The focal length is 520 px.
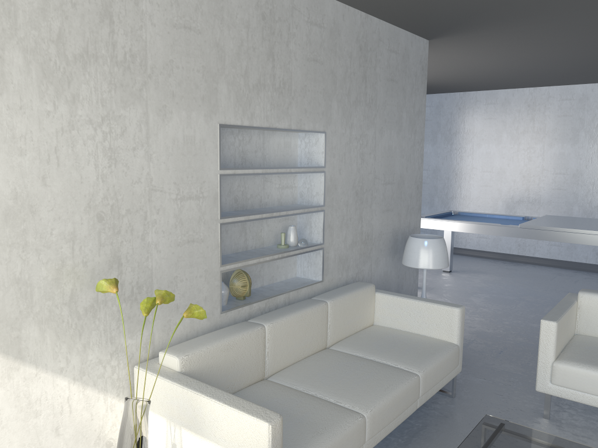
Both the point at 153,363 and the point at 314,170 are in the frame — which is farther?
the point at 314,170

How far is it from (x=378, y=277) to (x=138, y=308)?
7.25 feet

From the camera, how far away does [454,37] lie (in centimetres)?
427

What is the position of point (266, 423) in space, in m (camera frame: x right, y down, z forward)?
(-0.12, 0.70, 1.81)

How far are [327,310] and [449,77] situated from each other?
4.37m

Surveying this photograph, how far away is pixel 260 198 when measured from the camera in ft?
10.5

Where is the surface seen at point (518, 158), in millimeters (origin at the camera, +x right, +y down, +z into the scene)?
(3150, -944, 7439)

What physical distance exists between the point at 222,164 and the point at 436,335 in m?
1.73

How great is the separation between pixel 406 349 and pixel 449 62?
3501 millimetres

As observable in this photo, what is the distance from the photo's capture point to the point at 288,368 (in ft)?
9.19

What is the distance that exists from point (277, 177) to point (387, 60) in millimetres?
1339

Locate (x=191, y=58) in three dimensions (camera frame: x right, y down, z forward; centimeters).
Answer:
(-50, -78, 242)

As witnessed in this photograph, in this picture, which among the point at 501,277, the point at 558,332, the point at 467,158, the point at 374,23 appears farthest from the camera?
the point at 467,158

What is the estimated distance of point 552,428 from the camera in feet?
9.64

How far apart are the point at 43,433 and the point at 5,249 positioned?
0.75m

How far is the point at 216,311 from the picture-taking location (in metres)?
2.70

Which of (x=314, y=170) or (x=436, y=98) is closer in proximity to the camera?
(x=314, y=170)

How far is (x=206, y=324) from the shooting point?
8.70 feet

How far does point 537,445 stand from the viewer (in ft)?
7.92

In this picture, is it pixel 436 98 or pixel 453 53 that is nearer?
pixel 453 53

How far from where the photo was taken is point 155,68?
7.45ft

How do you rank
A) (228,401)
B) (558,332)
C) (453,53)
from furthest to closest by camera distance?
1. (453,53)
2. (558,332)
3. (228,401)

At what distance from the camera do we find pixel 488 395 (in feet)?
10.9
